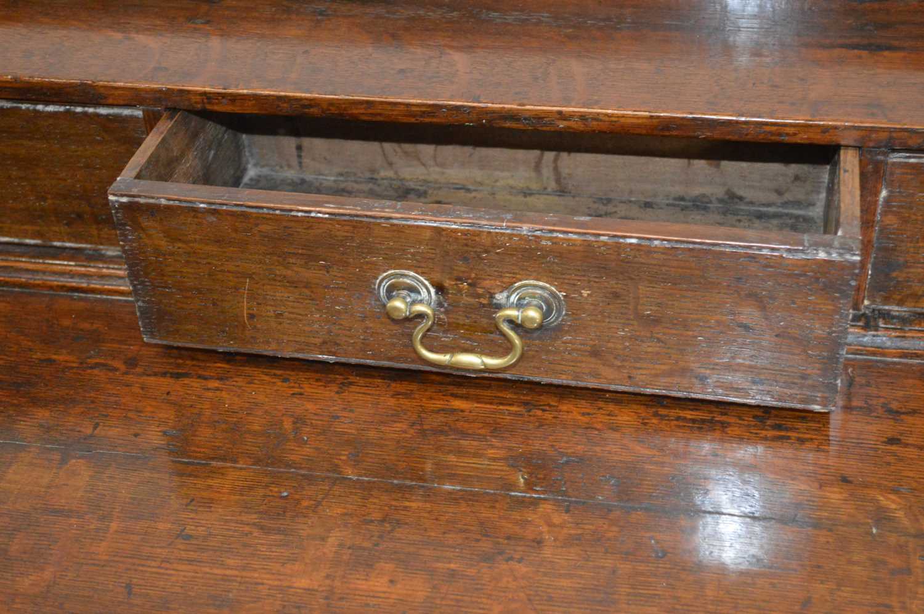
est. length of the open drawer at [498, 250] = 36.3cm.
the brass swan neck handle at [511, 304] size along longest axis = 8.3cm.
line length the open drawer at [498, 250] to the brass swan neck handle at [511, 304] = 3.0cm.
